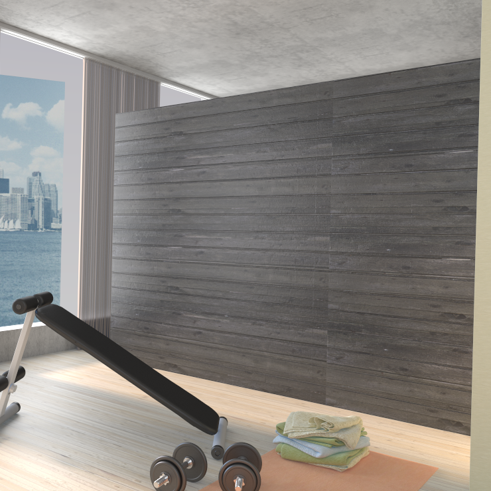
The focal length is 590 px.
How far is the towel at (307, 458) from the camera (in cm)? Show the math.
Edges: (275, 448), (362, 452)
Physical size ≈ 44.2 cm
Size in pixels = √((362 − 275)² + (452 − 448)²) = 87 px
Distance from the camera = focal length × physical size ÷ size in pixels = 590 × 44.2 ÷ 87 = 299.7 cm
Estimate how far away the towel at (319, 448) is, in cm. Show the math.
Edges: (272, 442), (368, 444)
Physical size ≈ 49.3 cm
Size in pixels = √((368 − 272)² + (444 − 442)²) = 96 px
Distance from the camera = focal length × physical size ÷ size in pixels = 590 × 49.3 ÷ 96 = 303.0 cm
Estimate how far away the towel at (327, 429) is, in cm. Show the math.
Edges: (286, 420), (360, 433)
Physical size ≈ 38.7 cm
Size in pixels = √((360 − 286)² + (433 − 420)²) = 75 px
Distance from the camera = focal length × physical size ÷ size in pixels = 590 × 38.7 ÷ 75 = 304.4 cm
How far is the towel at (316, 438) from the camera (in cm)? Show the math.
Edges: (276, 430), (365, 435)
Physical size ≈ 46.2 cm
Size in pixels = √((365 − 276)² + (435 − 430)²) = 89 px
Distance from the camera = focal length × physical size ÷ size in pixels = 590 × 46.2 ÷ 89 = 306.3 cm
